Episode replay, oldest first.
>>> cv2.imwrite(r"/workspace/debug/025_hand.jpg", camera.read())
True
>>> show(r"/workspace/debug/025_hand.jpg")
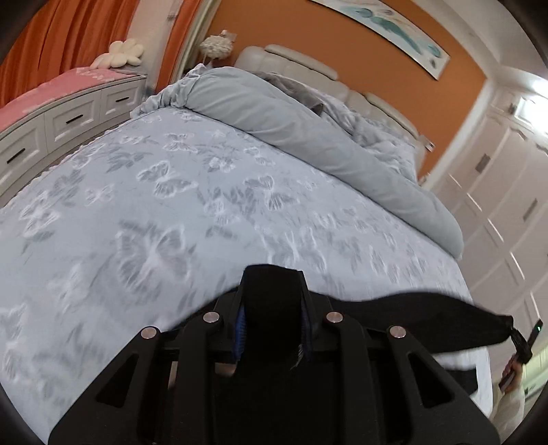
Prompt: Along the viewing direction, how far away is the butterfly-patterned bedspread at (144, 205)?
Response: 32.9 centimeters

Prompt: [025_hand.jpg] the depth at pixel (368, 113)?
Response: 139.9 centimeters

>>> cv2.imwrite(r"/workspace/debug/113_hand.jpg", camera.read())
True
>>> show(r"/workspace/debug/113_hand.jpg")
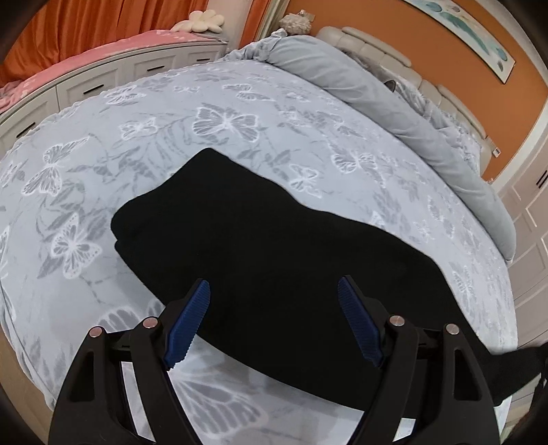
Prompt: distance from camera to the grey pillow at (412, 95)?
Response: 88.8 centimeters

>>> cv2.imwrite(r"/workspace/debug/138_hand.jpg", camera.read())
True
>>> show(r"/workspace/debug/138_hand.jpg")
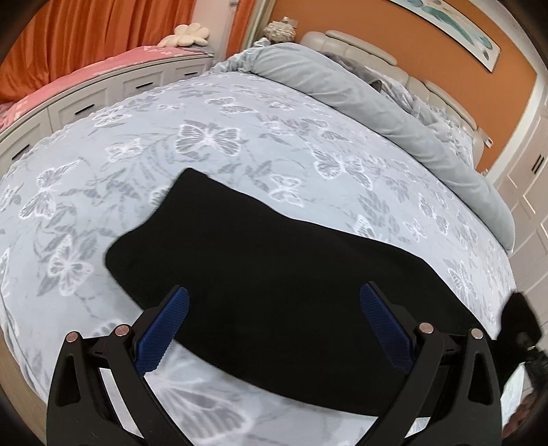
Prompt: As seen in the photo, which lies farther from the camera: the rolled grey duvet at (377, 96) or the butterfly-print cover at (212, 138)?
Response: the rolled grey duvet

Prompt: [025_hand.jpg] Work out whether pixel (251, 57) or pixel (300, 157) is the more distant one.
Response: pixel (251, 57)

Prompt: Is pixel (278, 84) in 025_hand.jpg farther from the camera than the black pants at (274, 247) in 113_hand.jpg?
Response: yes

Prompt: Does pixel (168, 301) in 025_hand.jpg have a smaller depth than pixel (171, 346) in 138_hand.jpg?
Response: no

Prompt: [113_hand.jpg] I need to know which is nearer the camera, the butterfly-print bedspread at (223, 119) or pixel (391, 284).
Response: pixel (391, 284)

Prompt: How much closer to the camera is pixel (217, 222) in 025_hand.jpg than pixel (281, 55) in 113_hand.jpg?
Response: 33.4 centimeters

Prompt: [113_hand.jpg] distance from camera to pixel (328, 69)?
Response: 69.8 centimeters

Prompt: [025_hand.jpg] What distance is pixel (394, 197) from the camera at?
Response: 80.6 centimeters

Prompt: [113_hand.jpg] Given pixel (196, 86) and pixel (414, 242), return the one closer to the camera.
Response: pixel (414, 242)

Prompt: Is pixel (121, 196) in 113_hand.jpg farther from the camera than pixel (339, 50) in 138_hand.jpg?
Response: no

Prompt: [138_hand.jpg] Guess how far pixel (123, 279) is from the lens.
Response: 14.0 centimeters

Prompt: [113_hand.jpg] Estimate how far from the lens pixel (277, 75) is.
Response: 65.5 centimeters

